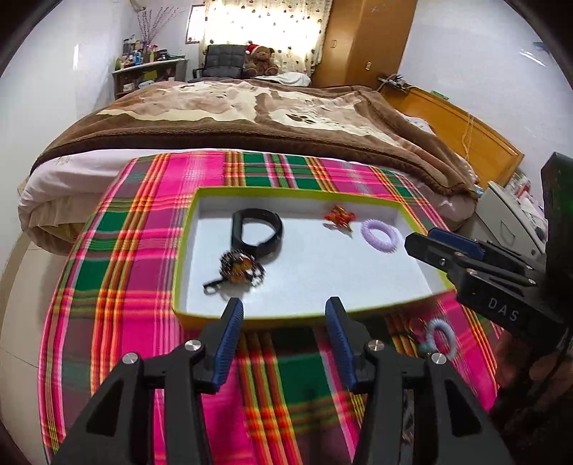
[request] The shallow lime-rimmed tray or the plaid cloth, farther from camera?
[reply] shallow lime-rimmed tray
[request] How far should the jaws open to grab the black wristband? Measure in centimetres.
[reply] 4.9
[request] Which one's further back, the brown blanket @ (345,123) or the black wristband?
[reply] brown blanket
